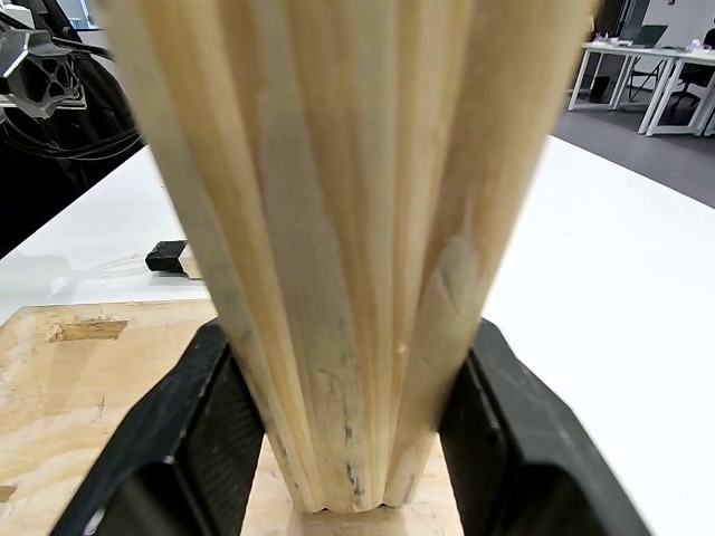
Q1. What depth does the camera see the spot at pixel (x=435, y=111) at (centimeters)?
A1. 6.0 centimeters

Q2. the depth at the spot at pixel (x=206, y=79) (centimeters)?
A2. 6.1 centimeters

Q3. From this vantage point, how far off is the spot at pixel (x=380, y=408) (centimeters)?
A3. 7.1 centimeters

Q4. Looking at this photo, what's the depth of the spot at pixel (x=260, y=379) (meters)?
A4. 0.068 meters

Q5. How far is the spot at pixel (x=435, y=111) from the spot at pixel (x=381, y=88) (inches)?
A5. 0.4 inches

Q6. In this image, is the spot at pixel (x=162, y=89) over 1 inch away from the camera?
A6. yes

